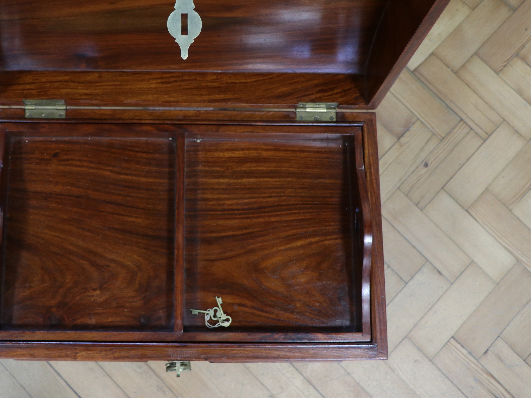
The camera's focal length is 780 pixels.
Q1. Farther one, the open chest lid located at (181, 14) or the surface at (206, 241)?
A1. the surface at (206, 241)

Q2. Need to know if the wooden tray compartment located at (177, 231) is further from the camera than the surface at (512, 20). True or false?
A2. false

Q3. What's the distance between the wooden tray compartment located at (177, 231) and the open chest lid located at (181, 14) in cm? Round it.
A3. 31 cm

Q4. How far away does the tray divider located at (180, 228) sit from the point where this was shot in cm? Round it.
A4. 112 cm

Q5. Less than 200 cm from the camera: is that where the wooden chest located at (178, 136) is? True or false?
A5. true

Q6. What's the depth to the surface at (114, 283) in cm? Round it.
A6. 114 cm

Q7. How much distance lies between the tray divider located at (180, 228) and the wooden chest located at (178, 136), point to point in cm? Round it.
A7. 13 cm

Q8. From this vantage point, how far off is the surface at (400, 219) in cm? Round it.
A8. 139 cm

